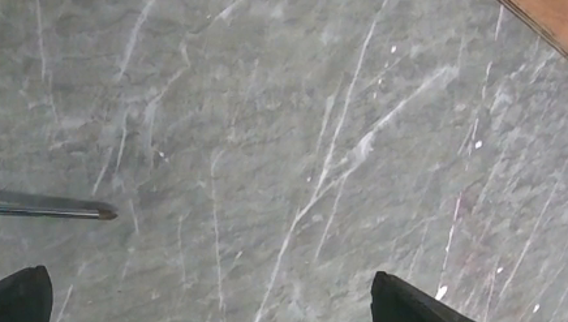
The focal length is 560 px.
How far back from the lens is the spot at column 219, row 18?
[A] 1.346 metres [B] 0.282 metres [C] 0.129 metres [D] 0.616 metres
B
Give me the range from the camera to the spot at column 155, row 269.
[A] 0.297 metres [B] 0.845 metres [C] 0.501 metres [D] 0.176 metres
A
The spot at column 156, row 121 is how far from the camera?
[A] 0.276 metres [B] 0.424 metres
A
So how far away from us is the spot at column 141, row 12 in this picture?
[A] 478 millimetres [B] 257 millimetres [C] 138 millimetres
B
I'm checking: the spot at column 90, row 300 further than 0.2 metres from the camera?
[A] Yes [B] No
A
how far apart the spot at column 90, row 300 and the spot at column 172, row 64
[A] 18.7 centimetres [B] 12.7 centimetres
B
